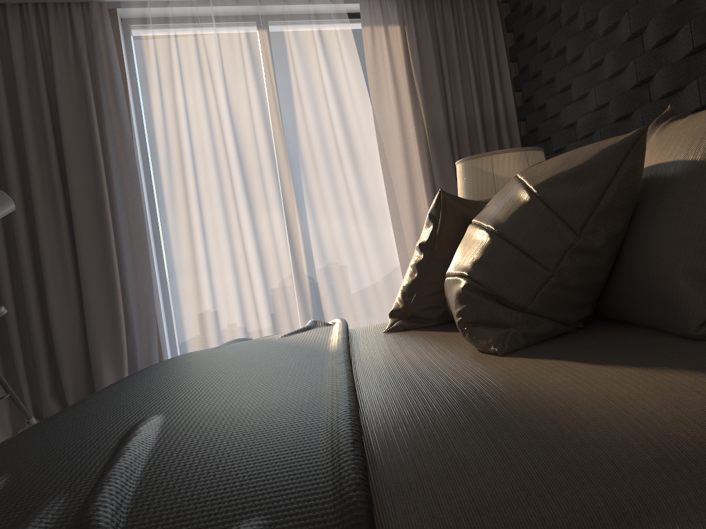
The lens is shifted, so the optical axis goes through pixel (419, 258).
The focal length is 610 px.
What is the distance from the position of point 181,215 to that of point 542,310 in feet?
9.43

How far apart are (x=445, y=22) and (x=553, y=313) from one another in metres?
3.33

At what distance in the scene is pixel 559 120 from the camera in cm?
346

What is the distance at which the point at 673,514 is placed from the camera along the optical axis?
60 cm

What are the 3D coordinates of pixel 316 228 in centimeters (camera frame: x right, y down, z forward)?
(-65, -19, 383)

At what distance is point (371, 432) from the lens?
81cm

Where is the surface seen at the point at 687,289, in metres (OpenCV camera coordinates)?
(0.46, 0.05, 1.05)

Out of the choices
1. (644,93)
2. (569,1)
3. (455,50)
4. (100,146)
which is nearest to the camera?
(644,93)

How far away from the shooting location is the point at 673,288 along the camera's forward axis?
1068 millimetres

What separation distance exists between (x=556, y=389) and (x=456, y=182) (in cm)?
320

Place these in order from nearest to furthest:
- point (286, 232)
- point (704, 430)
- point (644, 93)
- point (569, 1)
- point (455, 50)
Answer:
point (704, 430), point (644, 93), point (569, 1), point (286, 232), point (455, 50)

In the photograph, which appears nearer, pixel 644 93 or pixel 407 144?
pixel 644 93

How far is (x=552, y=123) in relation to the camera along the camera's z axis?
11.6 feet

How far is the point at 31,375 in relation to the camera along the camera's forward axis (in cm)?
330

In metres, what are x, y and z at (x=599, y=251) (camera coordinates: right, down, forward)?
(0.36, -0.01, 1.21)

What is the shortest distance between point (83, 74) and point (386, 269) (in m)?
2.07

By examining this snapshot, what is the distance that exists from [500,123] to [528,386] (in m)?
3.44

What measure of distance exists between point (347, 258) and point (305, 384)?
2866mm

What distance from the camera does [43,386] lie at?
3219 mm

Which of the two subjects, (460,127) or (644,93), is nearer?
(644,93)

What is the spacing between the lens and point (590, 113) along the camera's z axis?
2997 millimetres

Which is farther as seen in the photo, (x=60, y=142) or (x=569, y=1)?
(x=60, y=142)

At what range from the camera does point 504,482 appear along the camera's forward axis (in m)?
0.66
